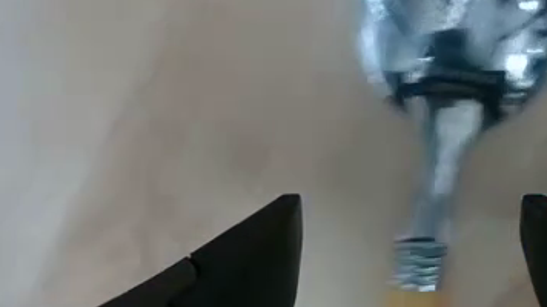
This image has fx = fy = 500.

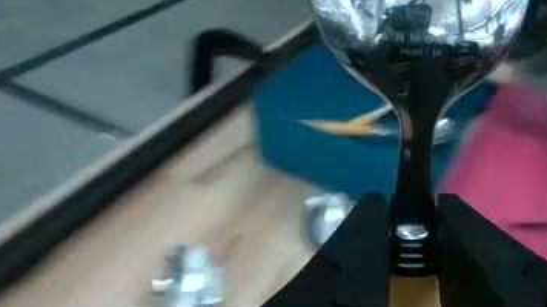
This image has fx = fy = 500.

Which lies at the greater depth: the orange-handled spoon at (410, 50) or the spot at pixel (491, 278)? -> orange-handled spoon at (410, 50)
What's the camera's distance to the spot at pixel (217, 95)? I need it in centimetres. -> 52.8
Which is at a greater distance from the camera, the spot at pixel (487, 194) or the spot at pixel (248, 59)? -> spot at pixel (248, 59)
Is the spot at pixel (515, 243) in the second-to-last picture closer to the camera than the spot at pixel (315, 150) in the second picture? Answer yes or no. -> Yes
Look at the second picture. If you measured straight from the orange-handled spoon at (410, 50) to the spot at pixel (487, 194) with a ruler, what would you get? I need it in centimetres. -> 43.2
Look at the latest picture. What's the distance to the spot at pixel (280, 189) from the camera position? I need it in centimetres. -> 44.6
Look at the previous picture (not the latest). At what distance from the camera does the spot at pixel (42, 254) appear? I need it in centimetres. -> 14.3
